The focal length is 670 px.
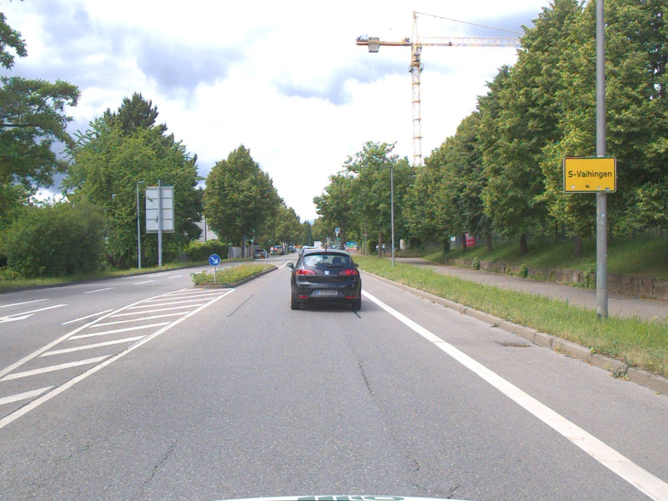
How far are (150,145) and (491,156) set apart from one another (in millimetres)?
33174

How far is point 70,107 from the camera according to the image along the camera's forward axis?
1052 inches

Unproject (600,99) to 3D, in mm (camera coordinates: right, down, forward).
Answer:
(8848, -4789, 22648)

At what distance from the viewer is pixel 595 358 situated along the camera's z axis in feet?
29.3

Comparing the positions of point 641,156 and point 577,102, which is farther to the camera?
point 577,102

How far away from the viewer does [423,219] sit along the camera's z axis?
58.7m

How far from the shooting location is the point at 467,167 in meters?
44.0

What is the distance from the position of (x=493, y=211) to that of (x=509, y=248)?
1428 centimetres

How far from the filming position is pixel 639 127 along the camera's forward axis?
23258 millimetres

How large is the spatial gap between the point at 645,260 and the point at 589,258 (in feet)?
17.3

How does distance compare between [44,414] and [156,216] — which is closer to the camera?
[44,414]

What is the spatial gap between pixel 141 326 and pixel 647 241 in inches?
968

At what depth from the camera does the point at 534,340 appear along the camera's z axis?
37.0ft

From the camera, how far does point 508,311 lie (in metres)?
13.4

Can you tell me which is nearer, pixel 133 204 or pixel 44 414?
pixel 44 414

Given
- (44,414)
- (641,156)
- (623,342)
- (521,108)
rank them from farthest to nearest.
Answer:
(521,108) > (641,156) > (623,342) > (44,414)

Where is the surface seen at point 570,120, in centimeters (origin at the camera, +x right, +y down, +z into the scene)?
(795, -418, 2293)

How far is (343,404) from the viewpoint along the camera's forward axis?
256 inches

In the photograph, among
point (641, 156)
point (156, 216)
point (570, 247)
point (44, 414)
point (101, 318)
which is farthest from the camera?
point (156, 216)

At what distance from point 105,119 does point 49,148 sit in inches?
1537

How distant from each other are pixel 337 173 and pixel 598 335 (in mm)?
58035

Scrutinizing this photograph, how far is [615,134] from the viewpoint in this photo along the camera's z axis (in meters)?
25.6

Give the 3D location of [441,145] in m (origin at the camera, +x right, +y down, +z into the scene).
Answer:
(9.34, -8.76, 59.09)
